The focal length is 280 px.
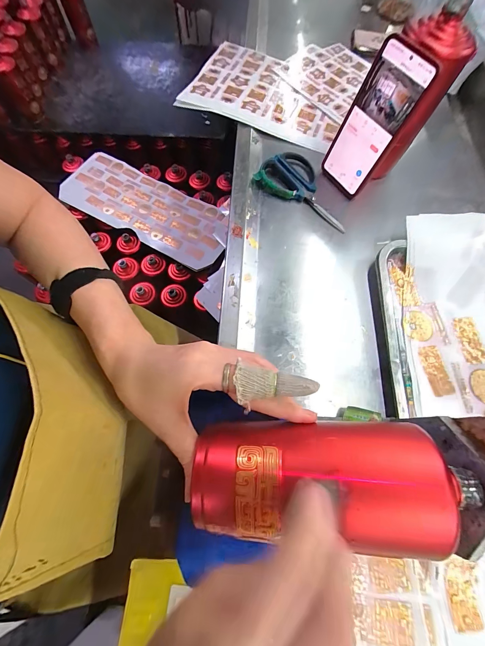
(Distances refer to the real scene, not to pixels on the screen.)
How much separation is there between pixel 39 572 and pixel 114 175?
1.082 metres

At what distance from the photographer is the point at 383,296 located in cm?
36.3

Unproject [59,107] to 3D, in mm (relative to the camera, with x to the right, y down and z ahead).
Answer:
(-678, -797, 1038)

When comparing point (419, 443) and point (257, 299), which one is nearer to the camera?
point (419, 443)

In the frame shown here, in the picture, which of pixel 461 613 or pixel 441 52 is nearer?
pixel 461 613

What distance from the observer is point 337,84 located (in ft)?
1.869

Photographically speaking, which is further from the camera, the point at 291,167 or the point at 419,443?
the point at 291,167

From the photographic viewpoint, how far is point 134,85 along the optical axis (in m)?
1.120

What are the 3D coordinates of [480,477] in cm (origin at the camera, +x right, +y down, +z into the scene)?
(16.6, 10.8, 19.5)

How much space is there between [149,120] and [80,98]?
1.075ft

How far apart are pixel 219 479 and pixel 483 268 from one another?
43.4 centimetres

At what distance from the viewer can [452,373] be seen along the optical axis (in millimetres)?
345

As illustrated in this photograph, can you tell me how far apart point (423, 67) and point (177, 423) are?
1.492 ft

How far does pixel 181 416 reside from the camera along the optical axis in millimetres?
211

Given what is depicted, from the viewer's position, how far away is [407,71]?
327 mm

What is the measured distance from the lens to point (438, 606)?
261 millimetres

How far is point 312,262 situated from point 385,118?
0.670ft

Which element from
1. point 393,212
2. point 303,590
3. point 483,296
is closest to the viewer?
point 303,590

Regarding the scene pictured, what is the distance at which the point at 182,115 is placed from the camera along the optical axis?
3.175 feet

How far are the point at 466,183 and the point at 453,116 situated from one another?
17.9 cm

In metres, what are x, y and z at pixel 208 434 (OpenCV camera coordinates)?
(-0.027, 0.089, 0.223)

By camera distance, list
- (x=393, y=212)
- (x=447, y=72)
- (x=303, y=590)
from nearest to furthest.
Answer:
(x=303, y=590)
(x=447, y=72)
(x=393, y=212)

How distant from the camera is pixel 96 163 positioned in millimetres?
972
